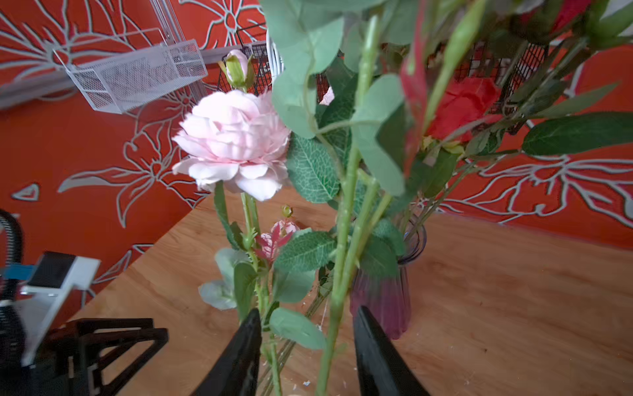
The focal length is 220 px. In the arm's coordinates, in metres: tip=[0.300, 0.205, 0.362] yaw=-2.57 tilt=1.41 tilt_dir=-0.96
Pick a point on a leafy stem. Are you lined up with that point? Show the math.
Leafy stem: at (337, 274)
Going straight down, the gripper lands: below the image
Gap right in the image ≈ 0.014 m
Gap up in the image ≈ 0.020 m
Image right, in the arm's axes = (cos(yaw), sin(yaw)) = (cos(-2.57), sin(-2.57)) = (-0.841, -0.541)
Image up, in the arm's axes = (-sin(yaw), cos(yaw)) = (0.541, -0.841)
Move = gap right * image right + gap up * image up = 0.014 * (-0.841, -0.541) + 0.020 * (0.541, -0.841) = (-0.001, -0.024) m
Goal = tip + move = (0.300, 0.205) + (-0.001, -0.024) = (0.299, 0.181) m
Distance to move = sqrt((-0.001)^2 + (-0.024)^2) = 0.024 m
Lined up (within 0.02 m)? 0.024 >= 0.02, so no
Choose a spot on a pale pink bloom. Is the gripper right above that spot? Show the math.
Pale pink bloom: at (236, 140)
Going straight down, the gripper lands: below the image
Gap right in the image ≈ -0.024 m
Gap up in the image ≈ 0.055 m
Image right, in the arm's axes = (cos(yaw), sin(yaw)) = (cos(-2.57), sin(-2.57)) = (-0.841, -0.541)
Image up, in the arm's axes = (-sin(yaw), cos(yaw)) = (0.541, -0.841)
Move = gap right * image right + gap up * image up = -0.024 * (-0.841, -0.541) + 0.055 * (0.541, -0.841) = (0.050, -0.033) m
Goal = tip + move = (0.300, 0.205) + (0.050, -0.033) = (0.350, 0.172) m
Distance to move = sqrt(0.050^2 + (-0.033)^2) = 0.060 m
Lined up (within 0.02 m)? 0.060 >= 0.02, so no
